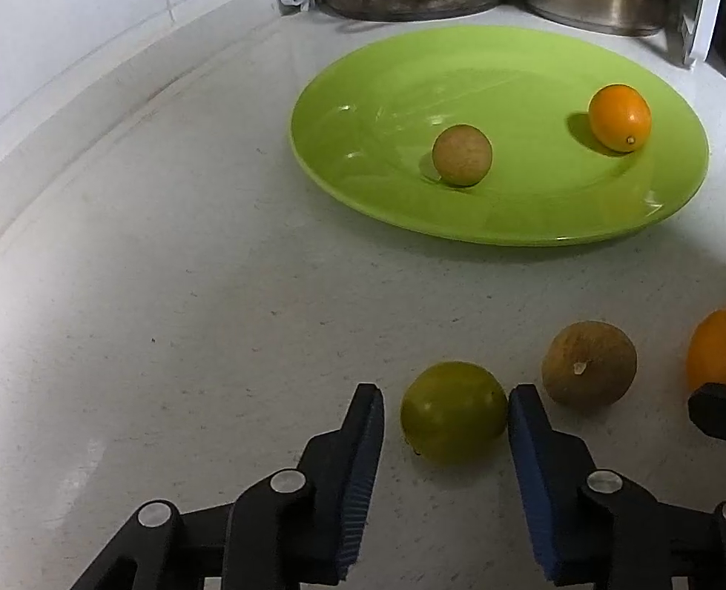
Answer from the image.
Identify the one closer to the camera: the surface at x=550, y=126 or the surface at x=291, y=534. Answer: surface at x=291, y=534
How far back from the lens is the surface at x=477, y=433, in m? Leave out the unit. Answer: 0.112
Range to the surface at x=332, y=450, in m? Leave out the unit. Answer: 0.095
